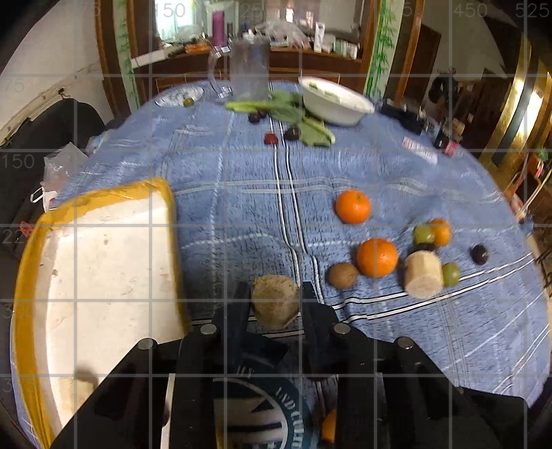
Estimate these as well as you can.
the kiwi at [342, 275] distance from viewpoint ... 15.3 cm
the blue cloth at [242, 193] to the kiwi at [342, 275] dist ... 13.2 cm
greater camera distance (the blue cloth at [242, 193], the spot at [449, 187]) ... the spot at [449, 187]
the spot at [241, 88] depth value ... 34.1 cm
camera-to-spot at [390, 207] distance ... 22.5 cm
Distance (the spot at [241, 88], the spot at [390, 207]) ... 34.4 cm
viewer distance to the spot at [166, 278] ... 16.1 cm
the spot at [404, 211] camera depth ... 22.4 cm
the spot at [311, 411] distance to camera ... 10.7 cm
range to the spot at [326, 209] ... 21.5 cm
